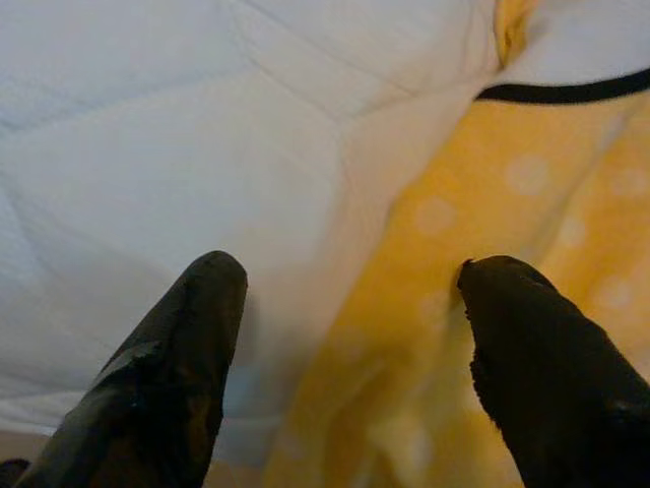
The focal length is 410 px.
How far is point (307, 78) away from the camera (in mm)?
128

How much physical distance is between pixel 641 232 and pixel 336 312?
0.089 meters

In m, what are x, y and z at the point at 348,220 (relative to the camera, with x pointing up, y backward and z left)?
(0.006, -0.121, -0.007)

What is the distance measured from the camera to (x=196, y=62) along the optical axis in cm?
12.1

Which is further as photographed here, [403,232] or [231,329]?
[403,232]

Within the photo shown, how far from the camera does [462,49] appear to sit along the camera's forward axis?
139 millimetres

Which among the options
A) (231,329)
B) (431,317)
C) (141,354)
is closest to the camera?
(141,354)

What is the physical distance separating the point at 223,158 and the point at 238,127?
0.40 inches

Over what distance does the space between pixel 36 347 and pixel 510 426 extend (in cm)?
12.4

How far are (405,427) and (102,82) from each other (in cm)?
12.8

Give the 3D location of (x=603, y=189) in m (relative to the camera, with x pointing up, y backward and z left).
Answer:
(0.015, -0.116, -0.079)

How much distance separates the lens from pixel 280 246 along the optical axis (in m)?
0.119

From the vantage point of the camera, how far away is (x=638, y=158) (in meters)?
0.115

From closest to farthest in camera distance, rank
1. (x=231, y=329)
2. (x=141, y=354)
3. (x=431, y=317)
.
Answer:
1. (x=141, y=354)
2. (x=231, y=329)
3. (x=431, y=317)

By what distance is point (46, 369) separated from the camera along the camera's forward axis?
4.81 inches

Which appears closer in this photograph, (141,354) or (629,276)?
(141,354)

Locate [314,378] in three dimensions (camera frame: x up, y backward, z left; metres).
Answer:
(-0.040, -0.120, 0.003)

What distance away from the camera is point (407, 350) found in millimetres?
112

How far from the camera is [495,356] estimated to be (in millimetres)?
83

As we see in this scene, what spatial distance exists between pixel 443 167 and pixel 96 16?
10.9cm

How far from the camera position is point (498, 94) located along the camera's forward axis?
121mm

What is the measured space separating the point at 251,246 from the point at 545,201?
0.082m

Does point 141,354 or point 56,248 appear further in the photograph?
point 56,248
